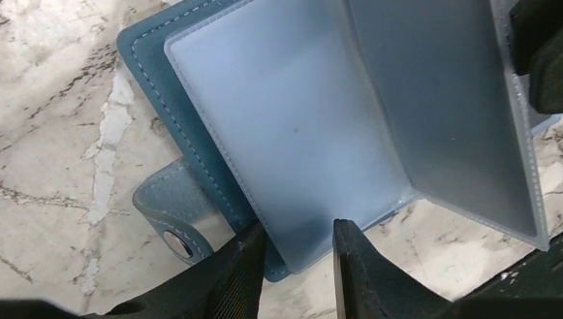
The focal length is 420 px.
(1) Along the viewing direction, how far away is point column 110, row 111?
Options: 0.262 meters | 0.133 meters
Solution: 0.133 meters
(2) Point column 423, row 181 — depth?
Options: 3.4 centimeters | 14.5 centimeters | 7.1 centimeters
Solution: 14.5 centimeters
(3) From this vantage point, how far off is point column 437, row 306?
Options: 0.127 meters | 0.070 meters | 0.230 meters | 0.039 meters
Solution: 0.070 meters
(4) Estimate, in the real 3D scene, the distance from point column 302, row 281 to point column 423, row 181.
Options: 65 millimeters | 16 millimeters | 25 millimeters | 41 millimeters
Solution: 65 millimeters
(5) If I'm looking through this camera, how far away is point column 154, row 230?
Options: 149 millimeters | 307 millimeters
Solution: 149 millimeters
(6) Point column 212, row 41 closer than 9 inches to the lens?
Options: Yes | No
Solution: Yes
